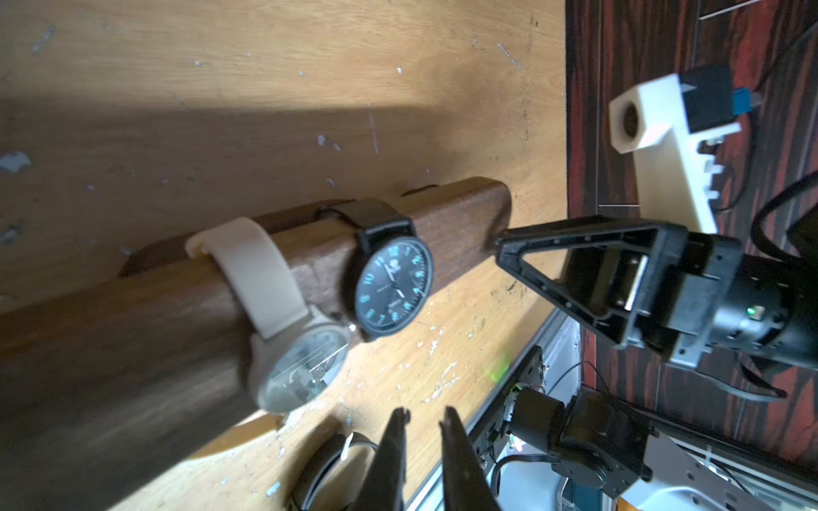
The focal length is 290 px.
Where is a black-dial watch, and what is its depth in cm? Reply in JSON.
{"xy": [393, 265], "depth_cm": 10.7}
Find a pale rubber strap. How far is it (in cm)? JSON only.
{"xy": [240, 245], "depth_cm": 7.9}
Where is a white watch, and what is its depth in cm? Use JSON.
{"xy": [299, 341], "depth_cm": 8.4}
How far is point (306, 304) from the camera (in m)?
0.087
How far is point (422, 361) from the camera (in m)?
0.272
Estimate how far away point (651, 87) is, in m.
0.148
